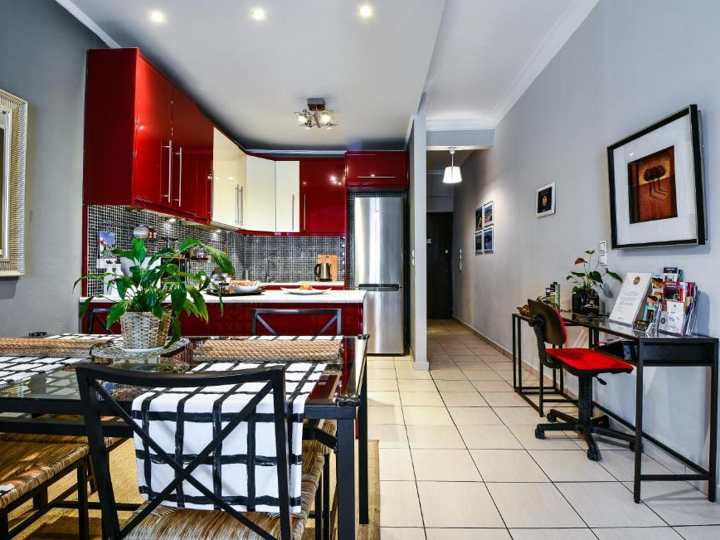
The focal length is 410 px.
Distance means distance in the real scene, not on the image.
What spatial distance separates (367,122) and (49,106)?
8.98 feet

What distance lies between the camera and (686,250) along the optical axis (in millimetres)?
1996

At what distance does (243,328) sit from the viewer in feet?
9.31

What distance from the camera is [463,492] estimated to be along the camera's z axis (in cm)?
192

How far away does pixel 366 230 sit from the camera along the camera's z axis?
4900mm

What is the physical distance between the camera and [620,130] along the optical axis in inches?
98.4

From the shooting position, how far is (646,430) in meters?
2.30

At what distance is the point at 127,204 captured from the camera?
2584 mm

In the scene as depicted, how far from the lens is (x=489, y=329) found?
530 centimetres

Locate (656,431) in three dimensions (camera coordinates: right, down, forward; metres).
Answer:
(1.63, 0.89, 2.21)

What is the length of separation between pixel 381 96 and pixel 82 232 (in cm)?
254

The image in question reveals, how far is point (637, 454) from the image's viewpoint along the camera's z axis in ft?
5.94

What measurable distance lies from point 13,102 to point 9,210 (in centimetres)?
54

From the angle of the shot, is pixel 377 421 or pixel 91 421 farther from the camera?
pixel 377 421

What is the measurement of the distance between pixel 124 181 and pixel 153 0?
1.03 metres

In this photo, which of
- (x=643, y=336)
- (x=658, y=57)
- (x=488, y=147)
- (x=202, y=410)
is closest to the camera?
(x=202, y=410)

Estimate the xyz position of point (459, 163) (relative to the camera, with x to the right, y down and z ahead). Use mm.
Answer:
(1738, -1853, 7137)

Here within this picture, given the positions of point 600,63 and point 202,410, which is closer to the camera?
point 202,410

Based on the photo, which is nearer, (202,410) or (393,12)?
(202,410)

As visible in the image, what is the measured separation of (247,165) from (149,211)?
6.93 feet

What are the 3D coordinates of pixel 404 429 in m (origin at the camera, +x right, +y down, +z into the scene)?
(0.29, 1.04, 2.66)

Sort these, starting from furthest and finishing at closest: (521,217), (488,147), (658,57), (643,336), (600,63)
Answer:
(488,147) > (521,217) > (600,63) > (658,57) > (643,336)

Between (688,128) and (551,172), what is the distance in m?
1.56
